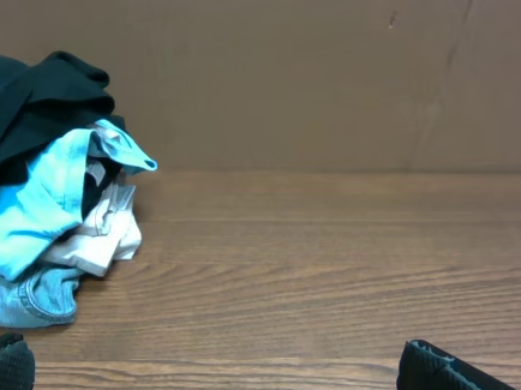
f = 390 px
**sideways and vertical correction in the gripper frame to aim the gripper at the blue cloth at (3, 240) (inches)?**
6.5 inches left, 3.0 inches down.

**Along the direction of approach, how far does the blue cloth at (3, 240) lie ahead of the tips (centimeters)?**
18.9 centimeters.

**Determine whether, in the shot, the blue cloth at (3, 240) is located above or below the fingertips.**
Above.

